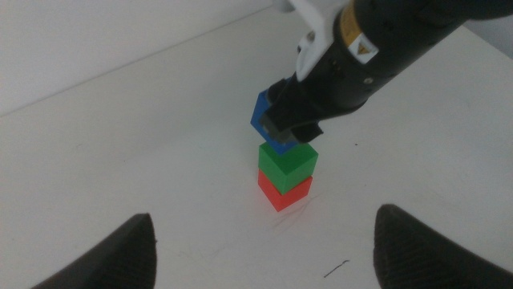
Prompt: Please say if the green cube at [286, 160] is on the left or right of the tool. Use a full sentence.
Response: With respect to the fingers, the green cube at [286, 160] is located on the right.

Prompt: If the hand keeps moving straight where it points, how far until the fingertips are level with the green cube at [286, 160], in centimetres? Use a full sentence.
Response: The forward distance from the fingertips along the tool axis to the green cube at [286, 160] is 27.3 centimetres.

